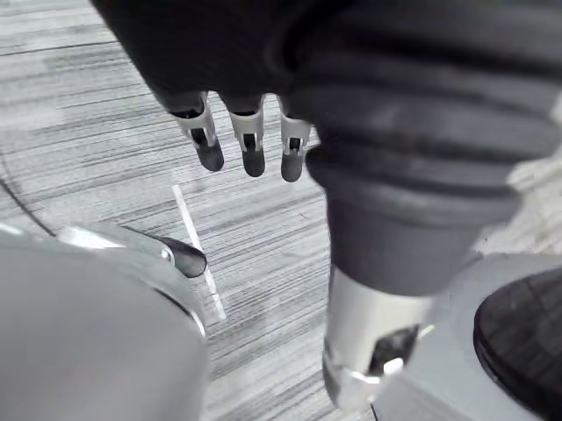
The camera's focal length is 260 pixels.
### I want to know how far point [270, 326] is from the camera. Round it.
About 0.60 meters.

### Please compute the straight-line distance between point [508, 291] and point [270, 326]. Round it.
About 0.52 meters.

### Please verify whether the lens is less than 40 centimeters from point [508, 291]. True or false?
False.

